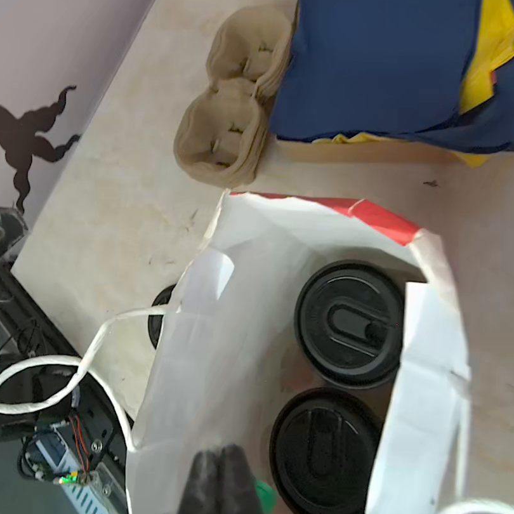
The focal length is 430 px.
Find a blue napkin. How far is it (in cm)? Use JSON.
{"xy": [386, 33], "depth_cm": 45.6}
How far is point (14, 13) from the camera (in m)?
0.649
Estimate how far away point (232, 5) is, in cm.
63.8
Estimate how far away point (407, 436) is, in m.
0.205
